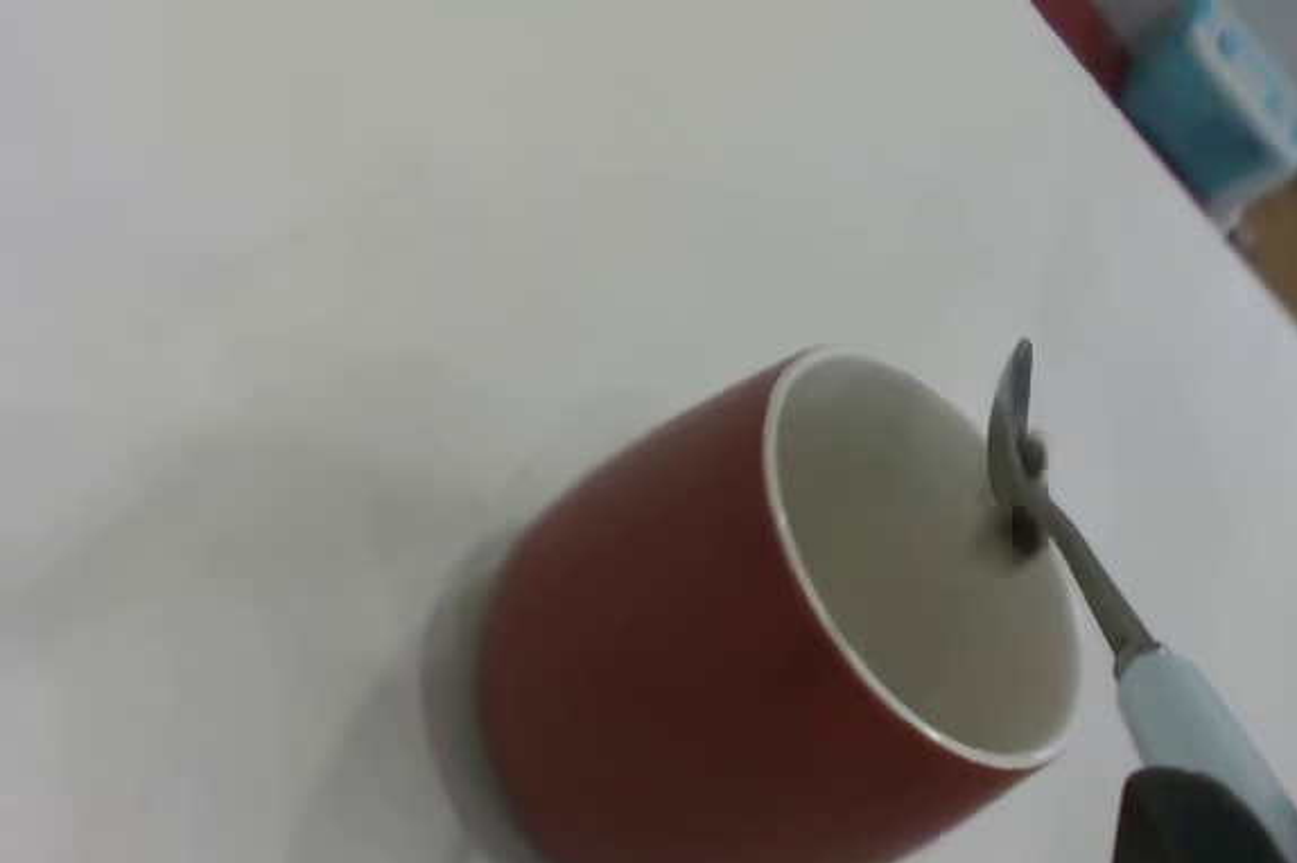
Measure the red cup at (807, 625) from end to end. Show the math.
Physical span ~ 10.5 cm
Edges: (514, 800), (996, 513)
Span in the image = sqrt((996 - 514)**2 + (800 - 513)**2) = 561 px
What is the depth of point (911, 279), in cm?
46.7
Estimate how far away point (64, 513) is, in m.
0.231
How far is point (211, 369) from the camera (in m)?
0.263
